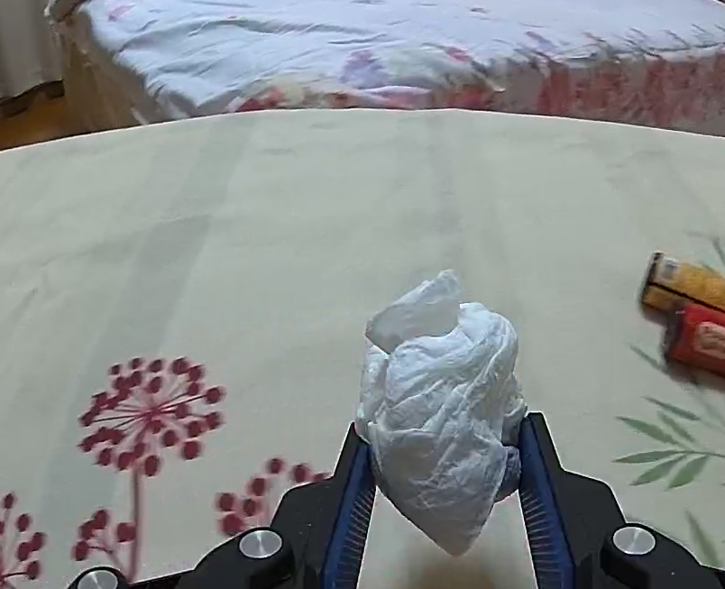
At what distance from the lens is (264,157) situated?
12.83 inches

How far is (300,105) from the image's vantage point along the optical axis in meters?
0.387

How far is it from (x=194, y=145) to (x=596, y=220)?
25.1cm

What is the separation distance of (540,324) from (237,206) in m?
0.167

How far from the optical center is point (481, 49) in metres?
0.564

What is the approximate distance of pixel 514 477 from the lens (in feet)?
0.333

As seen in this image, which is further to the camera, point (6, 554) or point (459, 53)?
point (459, 53)

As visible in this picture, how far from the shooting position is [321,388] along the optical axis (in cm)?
19.6

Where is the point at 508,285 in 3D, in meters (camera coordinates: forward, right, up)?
(0.235, 0.063, 0.004)

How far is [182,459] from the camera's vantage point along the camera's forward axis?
0.174 m

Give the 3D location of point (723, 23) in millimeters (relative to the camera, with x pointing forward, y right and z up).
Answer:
(963, 806, 642)

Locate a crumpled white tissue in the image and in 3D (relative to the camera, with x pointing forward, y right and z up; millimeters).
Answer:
[445, 407], at (96, 14, -20)

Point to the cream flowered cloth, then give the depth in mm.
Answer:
[222,272], 247 mm

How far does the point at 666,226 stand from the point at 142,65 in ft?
2.091

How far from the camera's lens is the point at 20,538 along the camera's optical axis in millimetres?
147

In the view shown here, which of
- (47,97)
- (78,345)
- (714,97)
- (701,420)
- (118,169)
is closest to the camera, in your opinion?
(701,420)

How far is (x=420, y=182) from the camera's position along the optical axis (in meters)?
0.300

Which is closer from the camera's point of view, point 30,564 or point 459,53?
point 30,564

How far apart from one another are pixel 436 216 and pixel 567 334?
95mm
